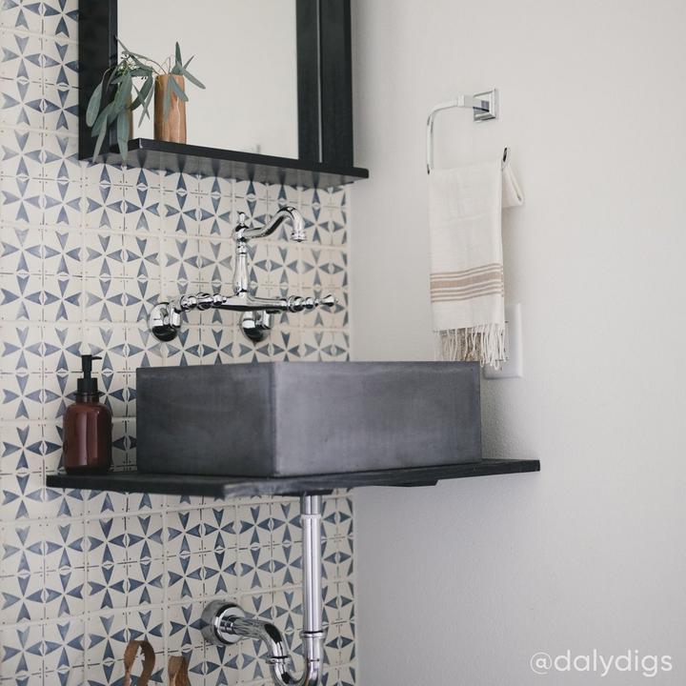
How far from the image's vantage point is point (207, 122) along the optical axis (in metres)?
1.90

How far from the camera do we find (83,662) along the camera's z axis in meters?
1.74

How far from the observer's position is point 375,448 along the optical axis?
1.58 meters

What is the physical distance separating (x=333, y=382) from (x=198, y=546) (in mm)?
540

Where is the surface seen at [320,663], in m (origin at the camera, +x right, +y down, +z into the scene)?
(-0.04, 0.53, 1.65)

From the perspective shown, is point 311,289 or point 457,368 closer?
point 457,368

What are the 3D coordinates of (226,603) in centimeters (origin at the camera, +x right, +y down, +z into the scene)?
(-22, 49, 188)

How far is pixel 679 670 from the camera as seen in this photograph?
1.54 m

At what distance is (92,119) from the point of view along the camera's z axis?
170cm

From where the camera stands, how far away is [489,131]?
1.87m

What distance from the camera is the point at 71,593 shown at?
1735 mm

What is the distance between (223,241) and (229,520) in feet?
1.79

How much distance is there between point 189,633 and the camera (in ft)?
6.11

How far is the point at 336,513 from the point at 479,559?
370 millimetres

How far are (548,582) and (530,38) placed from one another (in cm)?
97

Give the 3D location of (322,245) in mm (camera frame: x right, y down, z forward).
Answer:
(-43, -207, 2113)

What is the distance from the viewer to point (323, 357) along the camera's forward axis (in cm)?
210

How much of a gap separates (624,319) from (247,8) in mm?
971

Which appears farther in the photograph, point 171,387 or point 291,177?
point 291,177

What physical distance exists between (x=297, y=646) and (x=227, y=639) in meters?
0.20
